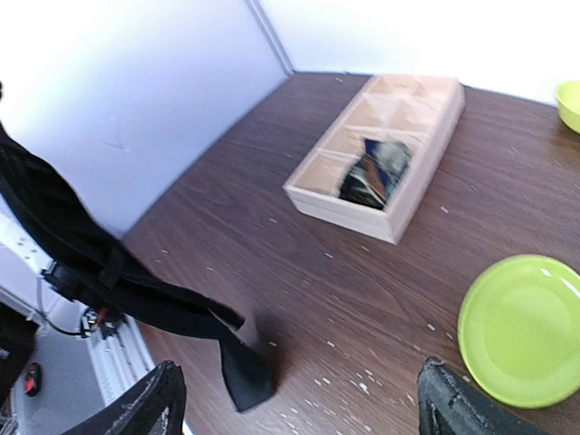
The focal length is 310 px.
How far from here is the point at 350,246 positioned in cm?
38.5

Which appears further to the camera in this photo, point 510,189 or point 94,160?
point 94,160

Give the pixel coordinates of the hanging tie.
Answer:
(109,272)

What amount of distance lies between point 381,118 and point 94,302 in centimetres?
63.8

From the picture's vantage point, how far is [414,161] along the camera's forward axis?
0.355 metres

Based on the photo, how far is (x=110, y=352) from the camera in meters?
0.440

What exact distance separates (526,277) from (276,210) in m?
0.364

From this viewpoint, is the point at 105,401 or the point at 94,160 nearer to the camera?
the point at 105,401

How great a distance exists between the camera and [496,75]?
0.440 meters

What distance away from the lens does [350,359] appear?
0.296 m

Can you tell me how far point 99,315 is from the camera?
494mm

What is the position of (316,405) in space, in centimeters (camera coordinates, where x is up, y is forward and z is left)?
(-19.6, 27.6, -2.3)

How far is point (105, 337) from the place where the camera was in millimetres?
463

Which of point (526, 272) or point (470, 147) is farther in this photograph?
point (470, 147)

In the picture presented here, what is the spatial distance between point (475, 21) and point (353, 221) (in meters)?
0.415

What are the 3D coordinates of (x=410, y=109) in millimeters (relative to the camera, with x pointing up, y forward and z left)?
(173, 456, -189)

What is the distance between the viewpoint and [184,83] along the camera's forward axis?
69.6cm

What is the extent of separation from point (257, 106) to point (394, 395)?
2.387 feet
